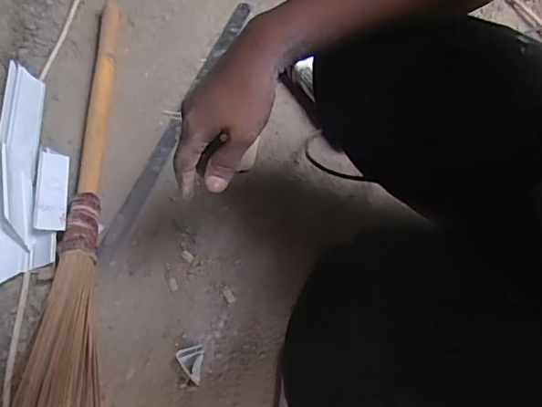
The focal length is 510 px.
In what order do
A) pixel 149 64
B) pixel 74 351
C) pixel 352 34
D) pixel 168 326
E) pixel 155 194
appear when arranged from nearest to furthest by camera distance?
pixel 352 34
pixel 74 351
pixel 168 326
pixel 155 194
pixel 149 64

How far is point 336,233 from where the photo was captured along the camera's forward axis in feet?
2.57

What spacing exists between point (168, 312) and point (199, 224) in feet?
0.47

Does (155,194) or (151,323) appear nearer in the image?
(151,323)

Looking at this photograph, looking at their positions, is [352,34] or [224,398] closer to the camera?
[352,34]

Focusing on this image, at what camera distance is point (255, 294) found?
0.73 m

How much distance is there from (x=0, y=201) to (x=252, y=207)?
36.5cm

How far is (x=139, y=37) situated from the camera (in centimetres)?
95.3

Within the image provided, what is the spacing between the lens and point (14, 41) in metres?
0.91

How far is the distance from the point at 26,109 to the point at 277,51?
554mm

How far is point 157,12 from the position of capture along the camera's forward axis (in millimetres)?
994

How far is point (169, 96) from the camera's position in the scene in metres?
0.91

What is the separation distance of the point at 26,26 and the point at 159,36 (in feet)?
0.79

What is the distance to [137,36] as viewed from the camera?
95.5 centimetres

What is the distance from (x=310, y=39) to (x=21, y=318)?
1.802ft

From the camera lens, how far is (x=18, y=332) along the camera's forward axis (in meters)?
0.69

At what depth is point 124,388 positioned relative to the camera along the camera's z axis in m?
0.67

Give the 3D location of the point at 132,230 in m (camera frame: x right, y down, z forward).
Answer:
(-0.212, 0.041, 0.776)

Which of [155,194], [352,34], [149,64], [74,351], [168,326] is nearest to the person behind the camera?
[352,34]

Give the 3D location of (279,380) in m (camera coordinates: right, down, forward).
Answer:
(0.011, 0.235, 0.671)

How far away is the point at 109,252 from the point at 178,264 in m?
0.10

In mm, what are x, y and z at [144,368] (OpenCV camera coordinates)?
(-171, 222, 683)

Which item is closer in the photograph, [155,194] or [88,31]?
[155,194]
